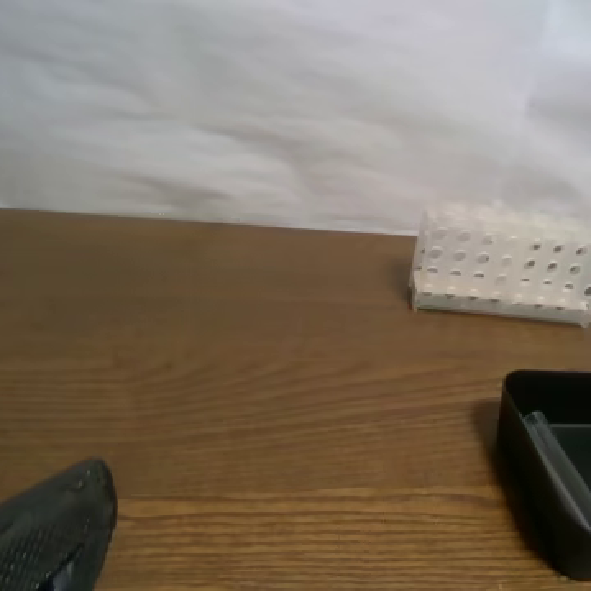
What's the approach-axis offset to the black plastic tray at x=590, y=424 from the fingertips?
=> 24.5 centimeters
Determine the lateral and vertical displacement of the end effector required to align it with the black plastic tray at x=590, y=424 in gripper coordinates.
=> right 14.6 centimeters and down 18.3 centimeters
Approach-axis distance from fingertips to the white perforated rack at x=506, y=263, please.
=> 38.7 centimeters
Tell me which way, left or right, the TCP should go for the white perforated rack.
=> right
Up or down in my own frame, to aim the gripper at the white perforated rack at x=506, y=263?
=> down
